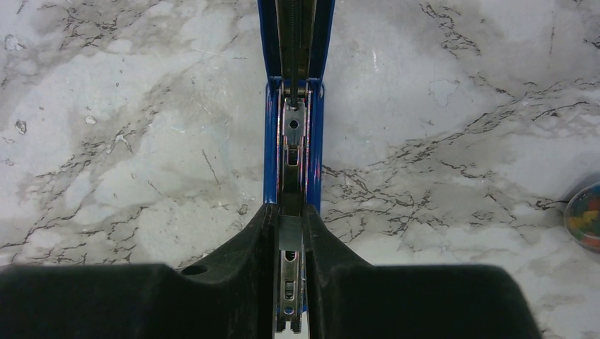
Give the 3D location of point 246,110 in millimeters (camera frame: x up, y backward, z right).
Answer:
(35, -175, -31)

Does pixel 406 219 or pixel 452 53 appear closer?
pixel 452 53

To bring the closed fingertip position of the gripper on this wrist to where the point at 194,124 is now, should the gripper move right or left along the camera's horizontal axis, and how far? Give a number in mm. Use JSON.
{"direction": "left", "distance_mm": 57}

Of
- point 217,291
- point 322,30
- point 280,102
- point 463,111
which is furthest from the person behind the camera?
point 463,111

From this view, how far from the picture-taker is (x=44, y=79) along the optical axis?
0.558 ft

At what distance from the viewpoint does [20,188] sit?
0.619 feet

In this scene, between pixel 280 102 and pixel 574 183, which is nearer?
pixel 280 102

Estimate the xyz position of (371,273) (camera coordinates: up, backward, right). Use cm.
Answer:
(-1.1, -3.3, 0.7)

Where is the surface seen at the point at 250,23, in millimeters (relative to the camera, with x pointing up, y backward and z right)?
(78, -162, -27)

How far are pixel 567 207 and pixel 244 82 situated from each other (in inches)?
8.10

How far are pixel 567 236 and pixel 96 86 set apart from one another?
0.996 feet

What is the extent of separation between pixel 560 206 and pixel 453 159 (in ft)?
0.258

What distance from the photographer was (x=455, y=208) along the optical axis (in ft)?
0.630

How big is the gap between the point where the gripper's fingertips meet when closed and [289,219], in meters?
0.008

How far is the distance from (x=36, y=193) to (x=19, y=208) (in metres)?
0.016

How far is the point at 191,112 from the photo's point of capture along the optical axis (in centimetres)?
17.5

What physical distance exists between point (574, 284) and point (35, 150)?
35.9 centimetres

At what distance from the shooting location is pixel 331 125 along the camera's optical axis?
0.177 metres

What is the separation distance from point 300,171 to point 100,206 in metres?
0.133

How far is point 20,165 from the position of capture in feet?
0.605

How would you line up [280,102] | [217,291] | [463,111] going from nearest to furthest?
[217,291], [280,102], [463,111]

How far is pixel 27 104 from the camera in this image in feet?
0.571

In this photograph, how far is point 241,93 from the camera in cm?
17.2

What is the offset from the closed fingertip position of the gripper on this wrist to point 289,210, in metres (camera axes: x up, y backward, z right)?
(-0.001, -0.007, -0.001)

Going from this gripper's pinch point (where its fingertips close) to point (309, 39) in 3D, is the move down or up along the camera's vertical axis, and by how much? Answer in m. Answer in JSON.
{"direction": "up", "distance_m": 0.074}

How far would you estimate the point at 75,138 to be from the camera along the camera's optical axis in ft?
0.590
